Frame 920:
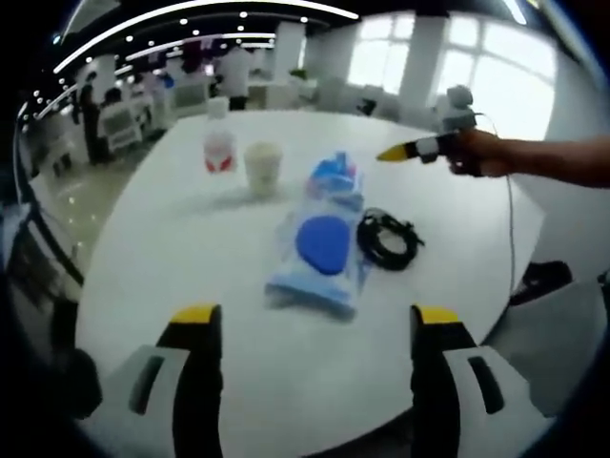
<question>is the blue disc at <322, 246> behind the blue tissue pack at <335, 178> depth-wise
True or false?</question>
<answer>false</answer>
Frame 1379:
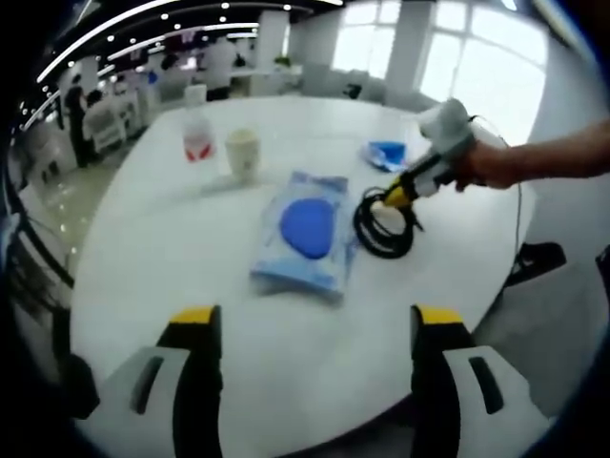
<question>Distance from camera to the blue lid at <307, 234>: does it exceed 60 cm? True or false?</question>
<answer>false</answer>
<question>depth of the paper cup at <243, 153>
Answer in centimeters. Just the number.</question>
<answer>29.6</answer>
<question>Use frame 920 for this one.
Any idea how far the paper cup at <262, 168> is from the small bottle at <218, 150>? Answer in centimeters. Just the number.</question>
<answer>8.0</answer>
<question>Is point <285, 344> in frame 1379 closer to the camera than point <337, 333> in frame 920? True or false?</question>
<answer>true</answer>
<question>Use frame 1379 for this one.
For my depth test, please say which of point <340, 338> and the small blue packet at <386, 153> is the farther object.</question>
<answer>small blue packet at <386, 153></answer>
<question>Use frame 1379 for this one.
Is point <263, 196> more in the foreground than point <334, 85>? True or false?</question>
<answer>true</answer>
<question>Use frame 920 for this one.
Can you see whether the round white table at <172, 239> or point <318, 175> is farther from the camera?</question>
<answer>point <318, 175></answer>
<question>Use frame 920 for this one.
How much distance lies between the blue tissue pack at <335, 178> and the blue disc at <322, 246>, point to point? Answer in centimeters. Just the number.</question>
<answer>14.9</answer>
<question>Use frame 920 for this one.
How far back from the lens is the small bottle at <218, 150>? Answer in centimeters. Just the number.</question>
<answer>26.4</answer>
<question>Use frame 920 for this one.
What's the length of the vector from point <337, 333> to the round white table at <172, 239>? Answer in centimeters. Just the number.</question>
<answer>26.3</answer>
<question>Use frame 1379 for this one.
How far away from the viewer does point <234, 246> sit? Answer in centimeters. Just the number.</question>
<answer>24.5</answer>
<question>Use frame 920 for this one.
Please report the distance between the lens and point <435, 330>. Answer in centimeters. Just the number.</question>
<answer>7.7</answer>
